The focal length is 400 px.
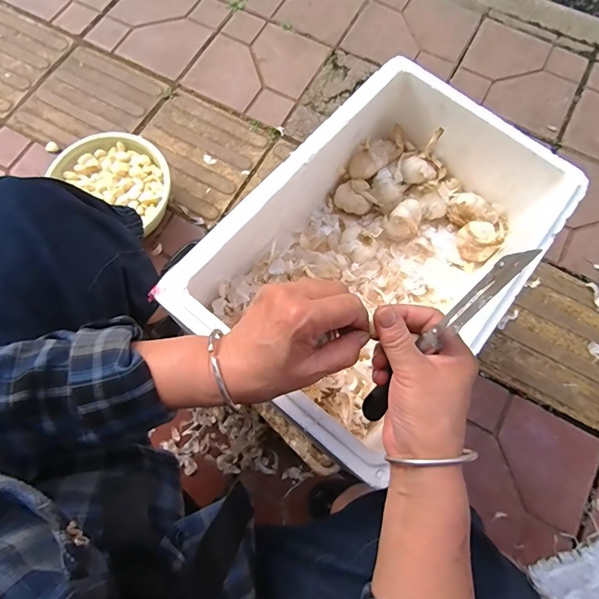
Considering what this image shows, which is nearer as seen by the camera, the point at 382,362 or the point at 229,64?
the point at 382,362

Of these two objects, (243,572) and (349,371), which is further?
(349,371)

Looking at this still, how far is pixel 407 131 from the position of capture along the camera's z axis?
1.880 feet

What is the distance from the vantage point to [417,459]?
26.2 centimetres

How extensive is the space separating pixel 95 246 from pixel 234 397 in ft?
0.873

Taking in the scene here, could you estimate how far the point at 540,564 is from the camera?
72.1 cm

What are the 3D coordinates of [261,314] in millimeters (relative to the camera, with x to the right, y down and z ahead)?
(-27, 10, 275)

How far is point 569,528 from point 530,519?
0.243 feet

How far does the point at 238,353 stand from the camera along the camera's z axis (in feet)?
0.893

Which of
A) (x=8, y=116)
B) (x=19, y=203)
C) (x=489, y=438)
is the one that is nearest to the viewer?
(x=19, y=203)

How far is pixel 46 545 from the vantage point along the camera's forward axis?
19.3 cm

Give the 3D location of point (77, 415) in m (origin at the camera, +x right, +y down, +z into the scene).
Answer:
(-0.153, 0.080, 0.272)

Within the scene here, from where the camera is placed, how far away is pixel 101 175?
0.849 m

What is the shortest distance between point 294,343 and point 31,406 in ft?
0.582

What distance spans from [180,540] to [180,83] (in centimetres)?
104.8

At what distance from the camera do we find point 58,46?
3.461 ft

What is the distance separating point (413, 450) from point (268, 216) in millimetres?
295

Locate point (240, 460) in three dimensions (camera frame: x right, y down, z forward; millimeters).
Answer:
(-113, 306, 751)

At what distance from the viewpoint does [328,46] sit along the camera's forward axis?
1.047m

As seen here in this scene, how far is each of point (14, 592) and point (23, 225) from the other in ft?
1.044

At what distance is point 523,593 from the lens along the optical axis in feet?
1.019

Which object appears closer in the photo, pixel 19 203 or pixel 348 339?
pixel 348 339

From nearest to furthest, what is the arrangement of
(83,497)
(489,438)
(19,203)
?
(83,497)
(19,203)
(489,438)
